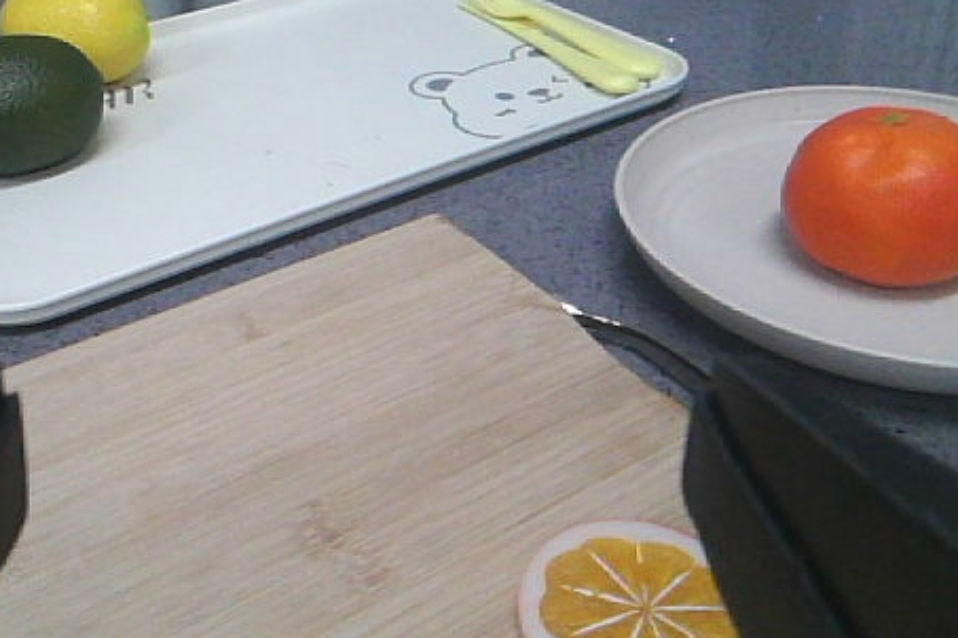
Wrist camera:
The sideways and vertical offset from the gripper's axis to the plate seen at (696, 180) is 0.154 m to the right and 0.082 m down.
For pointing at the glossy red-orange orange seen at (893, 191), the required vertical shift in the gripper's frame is down.
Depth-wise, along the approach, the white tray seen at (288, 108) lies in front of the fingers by 0.431 m.
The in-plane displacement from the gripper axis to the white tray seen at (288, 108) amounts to 0.027 m to the left and 0.079 m down.
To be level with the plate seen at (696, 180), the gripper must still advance 0.325 m.
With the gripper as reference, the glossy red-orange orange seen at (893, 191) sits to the right.
